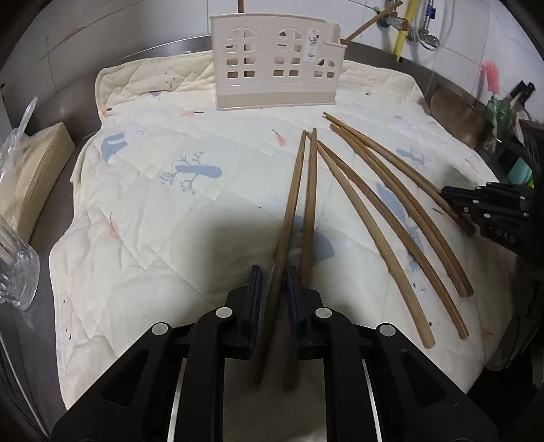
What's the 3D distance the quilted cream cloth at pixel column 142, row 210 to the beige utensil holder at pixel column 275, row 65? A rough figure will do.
0.24 meters.

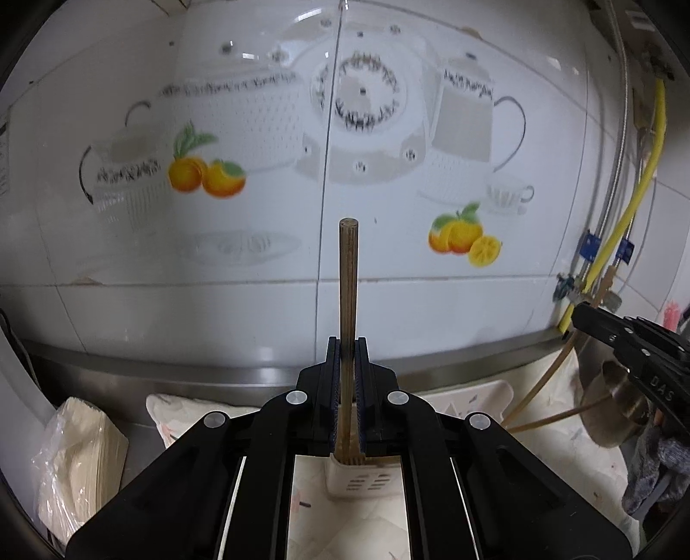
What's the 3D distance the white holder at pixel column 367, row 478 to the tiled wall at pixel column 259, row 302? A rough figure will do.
0.19 meters.

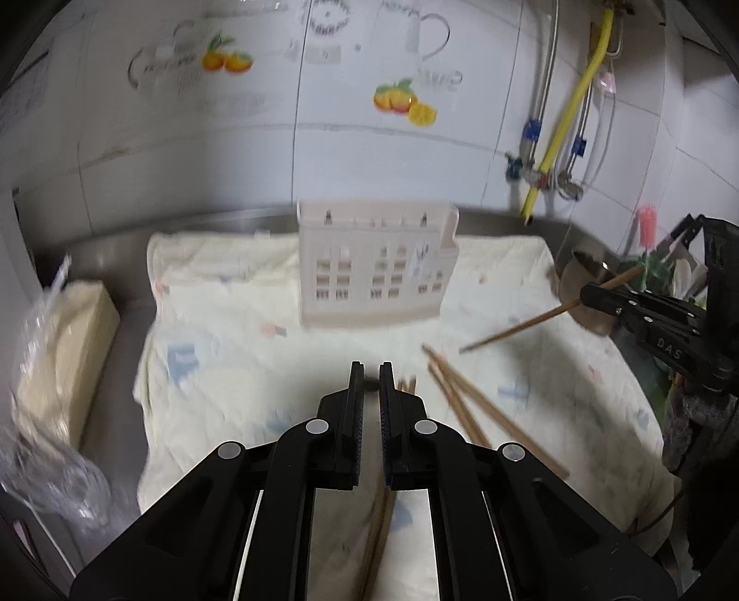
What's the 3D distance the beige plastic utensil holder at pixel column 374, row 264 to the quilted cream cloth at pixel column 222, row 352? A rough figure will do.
0.20 meters.

